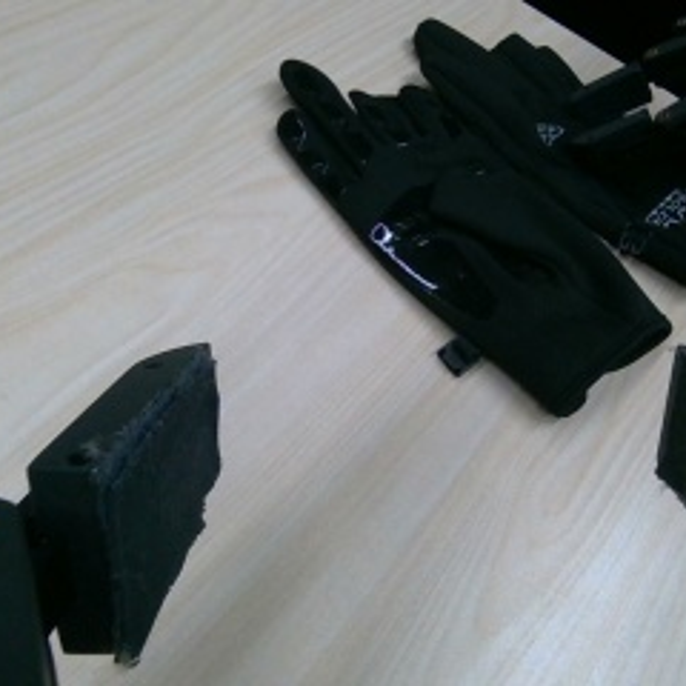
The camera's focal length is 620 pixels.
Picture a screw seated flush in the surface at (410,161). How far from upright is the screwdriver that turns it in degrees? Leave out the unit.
9

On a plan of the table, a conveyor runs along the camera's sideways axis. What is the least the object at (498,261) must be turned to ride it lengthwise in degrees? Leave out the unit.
53

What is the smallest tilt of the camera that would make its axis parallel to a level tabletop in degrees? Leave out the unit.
57

